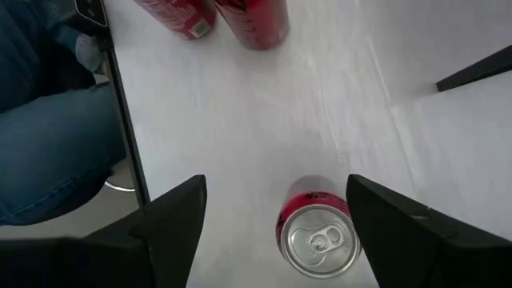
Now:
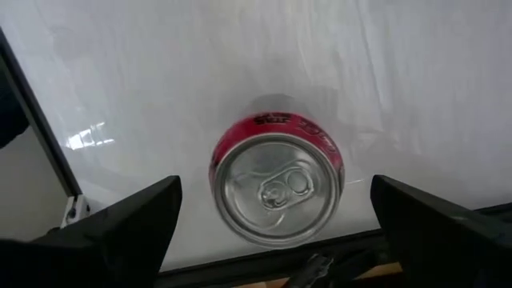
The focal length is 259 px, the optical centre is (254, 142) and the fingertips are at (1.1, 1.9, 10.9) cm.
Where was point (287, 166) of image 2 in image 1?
[327, 224]
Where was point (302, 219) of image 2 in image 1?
[336, 261]
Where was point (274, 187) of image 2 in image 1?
[319, 237]
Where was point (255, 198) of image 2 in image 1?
[307, 244]
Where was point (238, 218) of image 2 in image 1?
[295, 257]
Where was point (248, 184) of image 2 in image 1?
[303, 235]
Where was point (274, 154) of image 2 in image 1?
[319, 217]
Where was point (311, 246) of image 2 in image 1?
out of view
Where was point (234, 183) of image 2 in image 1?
[293, 234]
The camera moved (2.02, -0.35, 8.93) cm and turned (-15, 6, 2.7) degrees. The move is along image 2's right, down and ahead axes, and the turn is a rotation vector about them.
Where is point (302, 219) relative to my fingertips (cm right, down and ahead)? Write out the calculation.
In image 1: (336, 261)
Lens distortion: small
With the camera's turn undone = (336, 261) rotated by (15, -6, -2.7) degrees = (305, 181)
Disparity in y = 181 - 219 = -38 px
Pixels from centre = 181 - 142 = 39 px
Depth = (focal length * move down - pixels from centre * move ahead) / disparity = (259 * (-0.35) - 39 * 8.93) / (-38) = (-90.65 - 348.27) / (-38) = -438.92 / (-38) = 11.6 cm
Right of the camera = (x - centre x) * depth / focal length = (302 - 254) * 11.6 / 259 = 2.1 cm
Down from the camera = (y - centre y) * depth / focal length = (219 - 142) * 11.6 / 259 = 3.4 cm
Offset = (right, down, depth) - fingertips = (2.1, 3.4, 11.6) - (1.1, 1.9, 10.9) = (1.0, 1.5, 0.7) cm
Between the fingers? maybe
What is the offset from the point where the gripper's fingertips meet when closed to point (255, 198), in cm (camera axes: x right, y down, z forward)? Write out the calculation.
In image 1: (307, 244)
Lens distortion: small
With the camera's turn undone = (307, 244) rotated by (15, -6, -2.7) degrees = (280, 169)
Disparity in y = 169 - 198 = -29 px
Pixels from centre = 169 - 142 = 27 px
Depth = (focal length * move down - pixels from centre * move ahead) / disparity = (259 * (-0.35) - 27 * 8.93) / (-29) = (-90.65 - 241.11) / (-29) = -331.76 / (-29) = 11.4 cm
Right of the camera = (x - centre x) * depth / focal length = (255 - 254) * 11.4 / 259 = 0.0 cm
Down from the camera = (y - centre y) * depth / focal length = (198 - 142) * 11.4 / 259 = 2.5 cm
Offset = (right, down, depth) - fingertips = (0.0, 2.5, 11.4) - (1.1, 1.9, 10.9) = (-1.1, 0.6, 0.5) cm
Between the fingers? yes
